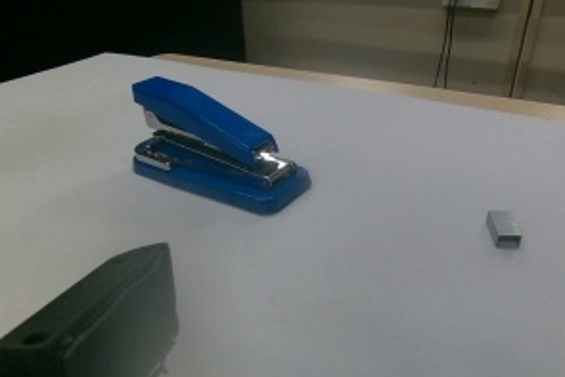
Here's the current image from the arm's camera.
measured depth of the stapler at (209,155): 27.3 cm
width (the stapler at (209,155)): 5.7 cm
